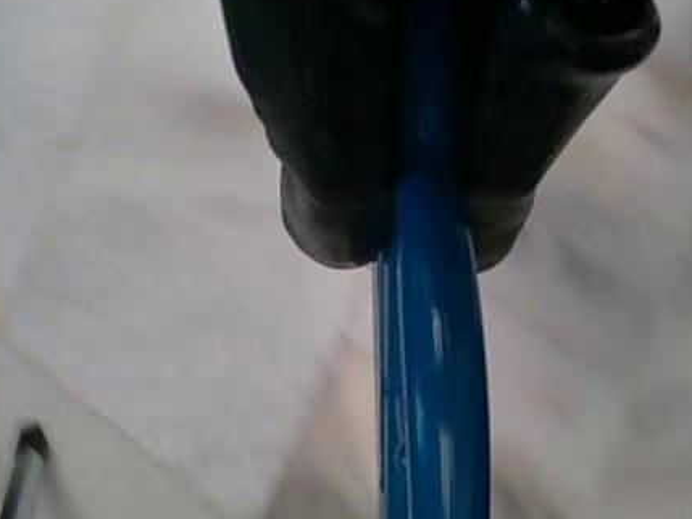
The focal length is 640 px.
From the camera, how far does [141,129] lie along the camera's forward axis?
667mm

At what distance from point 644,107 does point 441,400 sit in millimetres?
627

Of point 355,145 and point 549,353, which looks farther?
point 549,353

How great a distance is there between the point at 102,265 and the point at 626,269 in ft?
1.728

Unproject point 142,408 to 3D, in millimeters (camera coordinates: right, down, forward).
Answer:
(-211, 156, 683)

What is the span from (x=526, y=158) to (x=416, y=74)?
1.5 cm

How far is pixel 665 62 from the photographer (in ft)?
1.972

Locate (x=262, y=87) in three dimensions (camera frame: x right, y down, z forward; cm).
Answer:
(-0.8, -1.7, 6.6)

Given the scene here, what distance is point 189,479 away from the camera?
0.681 m

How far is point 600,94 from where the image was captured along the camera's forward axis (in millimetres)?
65

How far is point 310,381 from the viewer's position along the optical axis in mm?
659

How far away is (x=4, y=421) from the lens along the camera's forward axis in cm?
70.9

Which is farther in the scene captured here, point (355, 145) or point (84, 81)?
point (84, 81)

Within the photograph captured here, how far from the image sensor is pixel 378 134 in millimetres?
69

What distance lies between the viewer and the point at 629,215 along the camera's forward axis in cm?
61.3

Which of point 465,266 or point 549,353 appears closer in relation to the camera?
point 465,266

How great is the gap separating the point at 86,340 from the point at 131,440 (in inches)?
4.51
